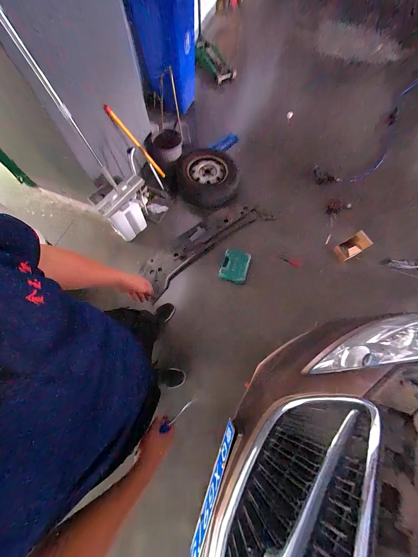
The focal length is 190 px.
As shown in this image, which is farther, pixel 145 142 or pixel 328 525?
pixel 145 142

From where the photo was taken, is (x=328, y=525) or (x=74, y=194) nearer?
(x=328, y=525)

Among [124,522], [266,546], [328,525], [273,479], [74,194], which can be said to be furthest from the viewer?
[74,194]

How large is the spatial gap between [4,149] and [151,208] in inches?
42.80

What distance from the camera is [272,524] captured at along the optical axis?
0.477m

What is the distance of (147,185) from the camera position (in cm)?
178.9

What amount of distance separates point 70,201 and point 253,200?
1612 mm

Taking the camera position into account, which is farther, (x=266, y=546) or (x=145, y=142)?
(x=145, y=142)

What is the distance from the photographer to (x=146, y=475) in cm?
124.7

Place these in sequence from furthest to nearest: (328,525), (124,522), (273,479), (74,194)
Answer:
(74,194), (124,522), (273,479), (328,525)

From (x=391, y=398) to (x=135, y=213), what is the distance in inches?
63.22

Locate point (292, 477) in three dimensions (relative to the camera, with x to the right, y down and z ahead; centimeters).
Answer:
(22.1, 52.5, 51.0)

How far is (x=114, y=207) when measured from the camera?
49.77 inches

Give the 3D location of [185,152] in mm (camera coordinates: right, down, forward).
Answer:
(-204, -1114, 1715)

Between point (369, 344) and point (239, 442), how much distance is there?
1.903 feet

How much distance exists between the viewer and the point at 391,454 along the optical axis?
1.535ft

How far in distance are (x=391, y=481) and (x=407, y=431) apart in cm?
11.7

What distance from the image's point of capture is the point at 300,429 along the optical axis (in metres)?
0.579

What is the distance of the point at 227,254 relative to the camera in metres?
1.554

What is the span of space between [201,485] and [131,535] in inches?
17.17

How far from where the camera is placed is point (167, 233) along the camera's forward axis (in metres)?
1.729

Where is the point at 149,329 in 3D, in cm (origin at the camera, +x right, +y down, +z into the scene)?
(-42.2, 36.2, 136.3)

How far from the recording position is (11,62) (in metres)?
0.782
